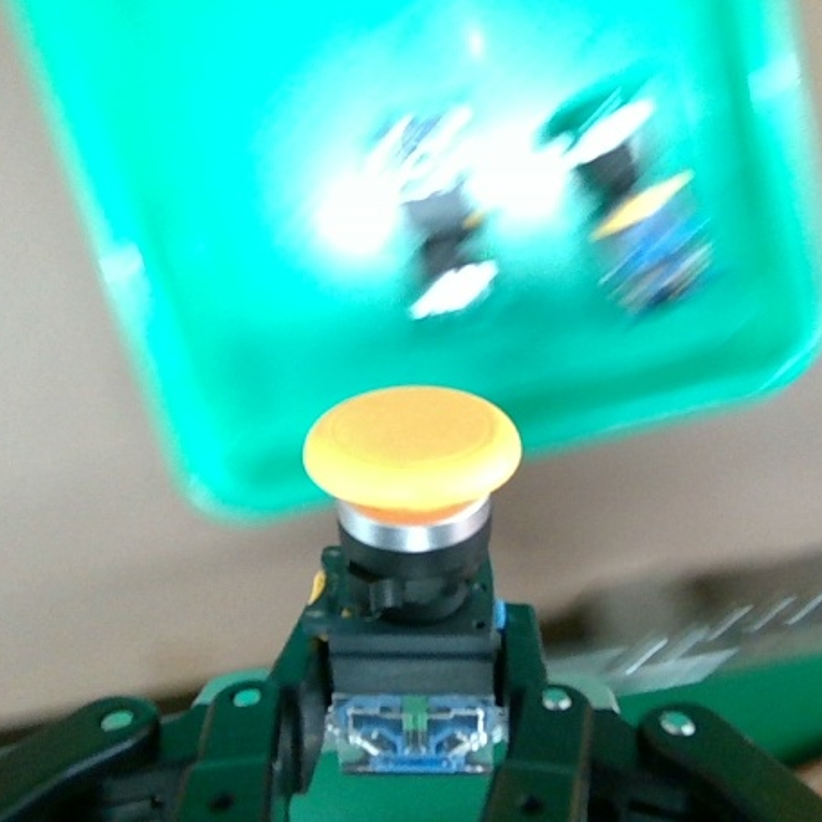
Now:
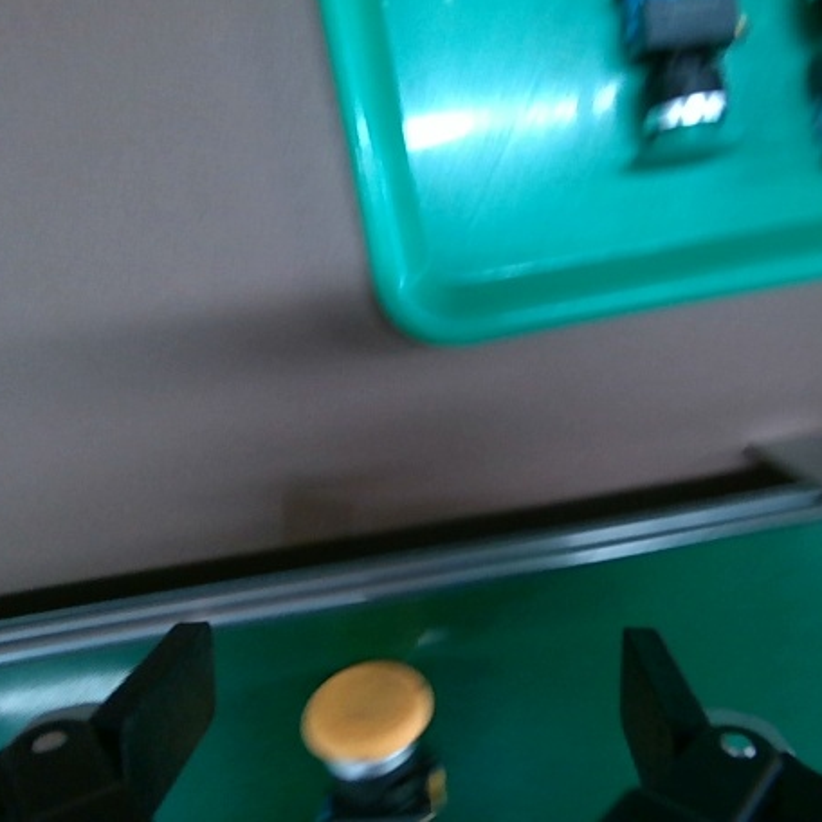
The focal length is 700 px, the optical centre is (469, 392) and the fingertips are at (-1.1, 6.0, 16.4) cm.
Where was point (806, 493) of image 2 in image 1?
[606, 652]
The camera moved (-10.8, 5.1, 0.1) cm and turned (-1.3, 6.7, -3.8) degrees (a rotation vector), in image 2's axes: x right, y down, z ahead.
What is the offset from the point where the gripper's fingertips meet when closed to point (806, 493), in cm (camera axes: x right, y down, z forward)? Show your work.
In image 1: (606, 652)
Lens distortion: small
With the camera's turn undone = (606, 652) rotated by (1.3, -6.7, 3.8) degrees = (505, 636)
Disparity in x = 505 − 806 = -301 px
Pixels from centre = 505 − 469 = 36 px
Depth = (focal length × move right − pixels from centre × move ahead) ÷ disparity = (700 × (-10.8) − 36 × 0.1) ÷ (-301) = (-7560 − 3.6) ÷ (-301) = -7563.6 ÷ (-301) = 25.1 cm
Right of the camera = (x − centre x) × depth ÷ focal length = (806 − 469) × 25.1 ÷ 700 = 12.1 cm
Down from the camera = (y − centre y) × depth ÷ focal length = (493 − 392) × 25.1 ÷ 700 = 3.6 cm
From the fingertips = (right, down, depth) − fingertips = (12.1, 3.6, 25.1) − (-1.1, 6.0, 16.4) = (13.2, -2.4, 8.7) cm
Between the fingers? no
